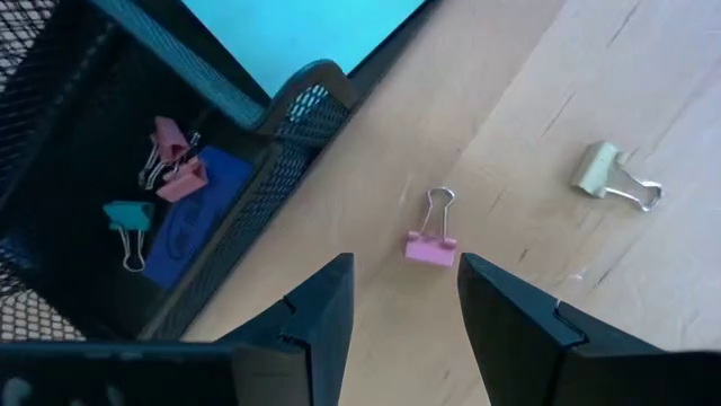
Question: Wedging a spacer between the pink binder clip near 432,244 and the teal clip near 127,220, should it be placed just right or left of the pink binder clip near 432,244 in the image? Format: JSON
Answer: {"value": "left"}

Question: Laying a cloth over one half of the frame, right or left, which half leaves the teal clip near 127,220 uncovered? Format: JSON
Answer: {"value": "right"}

Question: Suppose the pink binder clip near 432,244 is pushed on its right side, camera view. Does it slide toward the beige clip near 610,178? Format: JSON
Answer: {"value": "no"}

Question: To turn away from the beige clip near 610,178, should the wrist camera pan left or right? Format: JSON
Answer: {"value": "left"}

